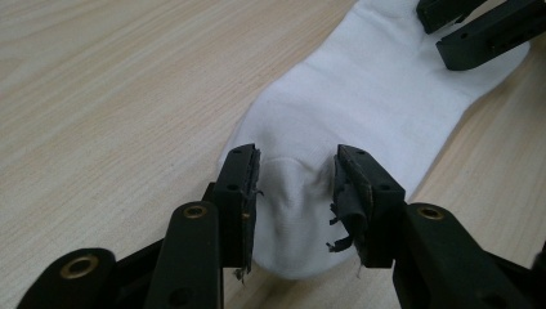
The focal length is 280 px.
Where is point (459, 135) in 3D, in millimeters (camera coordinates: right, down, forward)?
(98, -10, 147)

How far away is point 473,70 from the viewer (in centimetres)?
15.9

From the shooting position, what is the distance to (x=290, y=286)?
0.11m

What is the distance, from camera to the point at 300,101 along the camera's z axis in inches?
5.01

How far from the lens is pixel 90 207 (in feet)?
0.37

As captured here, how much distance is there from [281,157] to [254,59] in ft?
0.26

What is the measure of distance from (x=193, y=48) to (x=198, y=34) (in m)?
0.01

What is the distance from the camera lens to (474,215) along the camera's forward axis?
127 mm

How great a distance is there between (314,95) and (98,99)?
4.12 inches

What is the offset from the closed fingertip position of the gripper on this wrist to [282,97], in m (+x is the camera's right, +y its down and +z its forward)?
(-0.005, -0.033, 0.013)

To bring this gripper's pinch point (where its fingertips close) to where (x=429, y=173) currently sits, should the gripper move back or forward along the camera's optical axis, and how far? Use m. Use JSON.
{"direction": "forward", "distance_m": 0.020}

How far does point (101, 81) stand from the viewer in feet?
0.46

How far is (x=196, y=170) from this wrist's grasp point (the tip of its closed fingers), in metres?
0.04

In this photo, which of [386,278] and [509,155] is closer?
[386,278]

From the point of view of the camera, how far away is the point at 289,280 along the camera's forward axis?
0.11m

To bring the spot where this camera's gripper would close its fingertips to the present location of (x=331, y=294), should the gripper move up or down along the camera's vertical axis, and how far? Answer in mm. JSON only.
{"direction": "down", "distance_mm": 46}

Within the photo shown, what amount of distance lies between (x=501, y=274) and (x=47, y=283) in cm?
8.2

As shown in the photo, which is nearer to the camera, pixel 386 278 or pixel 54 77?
pixel 386 278

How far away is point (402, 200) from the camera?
69 mm

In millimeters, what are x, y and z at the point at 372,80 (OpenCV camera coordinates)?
(54, -40, 150)

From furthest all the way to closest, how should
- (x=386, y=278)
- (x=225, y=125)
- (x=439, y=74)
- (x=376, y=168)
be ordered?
(x=439, y=74)
(x=225, y=125)
(x=386, y=278)
(x=376, y=168)

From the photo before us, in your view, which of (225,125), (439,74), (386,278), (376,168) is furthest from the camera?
(439,74)

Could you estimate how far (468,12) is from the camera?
0.16m

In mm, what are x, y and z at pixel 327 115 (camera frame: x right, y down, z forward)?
(25, -18, 127)

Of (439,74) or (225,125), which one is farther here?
(439,74)

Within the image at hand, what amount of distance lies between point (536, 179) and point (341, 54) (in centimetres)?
11.7

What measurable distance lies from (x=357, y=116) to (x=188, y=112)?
81mm
